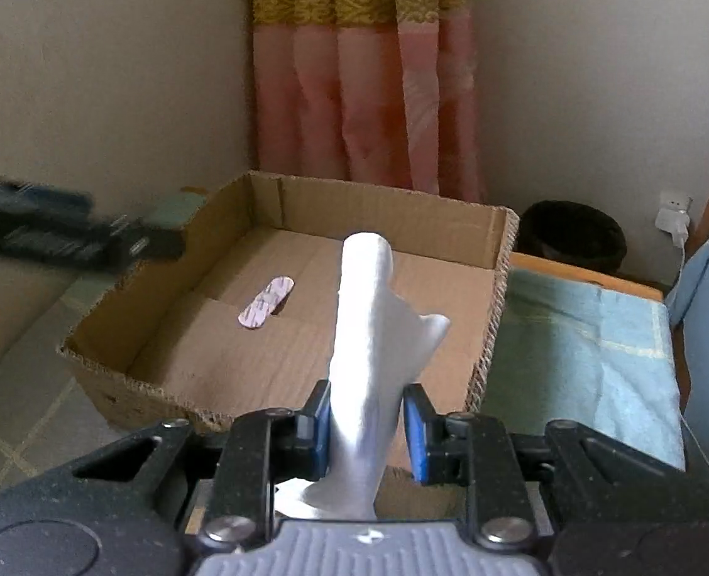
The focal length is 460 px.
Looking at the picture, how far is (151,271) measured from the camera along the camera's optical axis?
13.26 inches

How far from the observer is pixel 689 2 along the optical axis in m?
0.658

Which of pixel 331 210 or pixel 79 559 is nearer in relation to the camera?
pixel 79 559

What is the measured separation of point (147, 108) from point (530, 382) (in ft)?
1.694

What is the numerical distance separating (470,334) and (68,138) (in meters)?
0.436

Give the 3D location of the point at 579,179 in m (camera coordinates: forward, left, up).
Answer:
(1.023, -0.545, 0.263)

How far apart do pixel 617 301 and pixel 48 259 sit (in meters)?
0.425

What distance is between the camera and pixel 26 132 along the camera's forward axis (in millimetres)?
351

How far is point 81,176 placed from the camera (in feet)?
1.432

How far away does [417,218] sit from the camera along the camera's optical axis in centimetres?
39.9

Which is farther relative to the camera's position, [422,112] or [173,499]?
[422,112]

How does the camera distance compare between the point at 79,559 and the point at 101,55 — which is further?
the point at 101,55

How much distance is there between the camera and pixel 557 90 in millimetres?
911

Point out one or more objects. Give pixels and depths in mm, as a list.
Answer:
- rolled white cloth [371, 351]: 128 mm
- cloth-covered desk [581, 345]: 342 mm

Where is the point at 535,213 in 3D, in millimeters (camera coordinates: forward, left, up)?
(1049, -429, 177)

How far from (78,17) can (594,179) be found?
1.082 m

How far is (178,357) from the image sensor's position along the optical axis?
0.334 metres

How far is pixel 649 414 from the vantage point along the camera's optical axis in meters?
0.289
